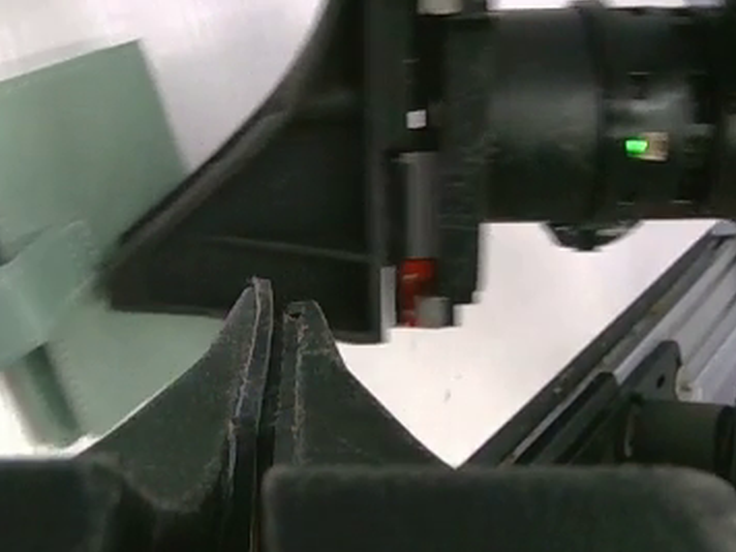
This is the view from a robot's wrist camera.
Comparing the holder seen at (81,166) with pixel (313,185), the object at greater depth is the holder seen at (81,166).
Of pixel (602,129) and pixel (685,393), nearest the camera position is pixel (602,129).
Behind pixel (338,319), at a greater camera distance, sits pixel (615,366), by 0.32 m.
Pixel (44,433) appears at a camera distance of 0.23 m.
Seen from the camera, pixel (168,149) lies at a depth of 0.27 m.
